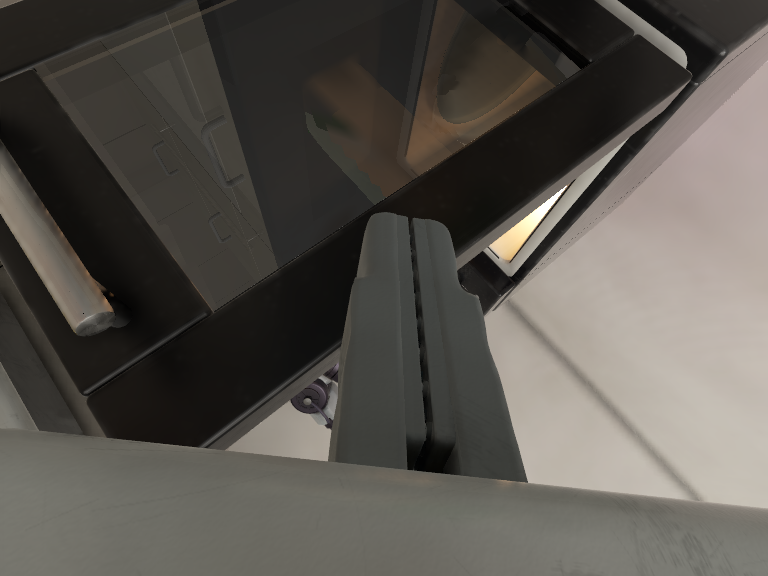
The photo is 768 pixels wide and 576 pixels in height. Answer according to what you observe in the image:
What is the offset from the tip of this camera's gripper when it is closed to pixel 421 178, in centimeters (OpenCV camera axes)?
(1.3, -3.0, 7.1)

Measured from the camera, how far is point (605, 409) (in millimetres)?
1361

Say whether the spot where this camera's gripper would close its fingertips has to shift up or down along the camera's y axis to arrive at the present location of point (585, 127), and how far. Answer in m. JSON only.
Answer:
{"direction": "up", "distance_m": 0.062}

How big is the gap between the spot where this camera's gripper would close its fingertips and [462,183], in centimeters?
8.3

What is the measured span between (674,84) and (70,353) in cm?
32.7

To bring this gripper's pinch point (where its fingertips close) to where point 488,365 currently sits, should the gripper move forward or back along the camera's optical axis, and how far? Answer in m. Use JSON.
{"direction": "back", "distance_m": 0.063}

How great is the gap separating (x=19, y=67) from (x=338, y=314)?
20.2 centimetres

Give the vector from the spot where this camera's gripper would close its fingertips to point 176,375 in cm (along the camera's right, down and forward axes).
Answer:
(-8.3, 5.5, 2.6)

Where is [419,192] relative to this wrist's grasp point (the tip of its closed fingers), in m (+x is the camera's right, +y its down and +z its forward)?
(0.011, -0.023, 0.068)

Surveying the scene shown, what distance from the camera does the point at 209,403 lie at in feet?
0.549

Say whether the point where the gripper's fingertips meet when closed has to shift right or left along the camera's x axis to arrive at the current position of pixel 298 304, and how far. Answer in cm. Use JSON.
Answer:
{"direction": "left", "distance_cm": 4.0}

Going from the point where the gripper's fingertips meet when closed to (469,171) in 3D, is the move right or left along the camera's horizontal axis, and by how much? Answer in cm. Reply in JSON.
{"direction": "right", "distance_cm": 3.6}

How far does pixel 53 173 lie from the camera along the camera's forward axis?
0.199m

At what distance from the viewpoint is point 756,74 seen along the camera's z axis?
615 mm

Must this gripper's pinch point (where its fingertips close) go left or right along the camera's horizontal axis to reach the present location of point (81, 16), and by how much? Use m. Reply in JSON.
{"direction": "left", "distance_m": 0.164}

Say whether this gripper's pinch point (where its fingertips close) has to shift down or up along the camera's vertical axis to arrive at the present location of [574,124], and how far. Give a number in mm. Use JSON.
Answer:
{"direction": "up", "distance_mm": 64}

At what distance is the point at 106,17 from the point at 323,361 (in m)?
0.218

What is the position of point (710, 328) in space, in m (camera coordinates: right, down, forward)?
(0.661, 0.082, 0.914)

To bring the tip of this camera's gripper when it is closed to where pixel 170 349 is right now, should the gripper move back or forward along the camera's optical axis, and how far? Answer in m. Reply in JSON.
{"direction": "forward", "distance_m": 0.029}

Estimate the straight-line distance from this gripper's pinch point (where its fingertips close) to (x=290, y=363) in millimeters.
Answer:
73
